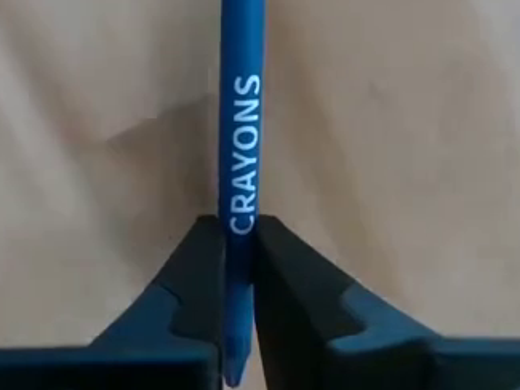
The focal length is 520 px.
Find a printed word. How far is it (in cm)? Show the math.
Location: (234, 208)
Edge pixels: (241, 235), (246, 77)
Apparent size = sqrt((246 - 241)^2 + (235 - 77)^2) = 158 px
True size: about 3.0 cm
Distance from the camera = focal length * true size / apparent size = 520 * 3.0 / 158 = 9.9 cm
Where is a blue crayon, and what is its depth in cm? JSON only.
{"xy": [242, 71], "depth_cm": 9.0}
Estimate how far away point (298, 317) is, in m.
0.069
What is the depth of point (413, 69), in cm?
10.3
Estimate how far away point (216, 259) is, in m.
0.084
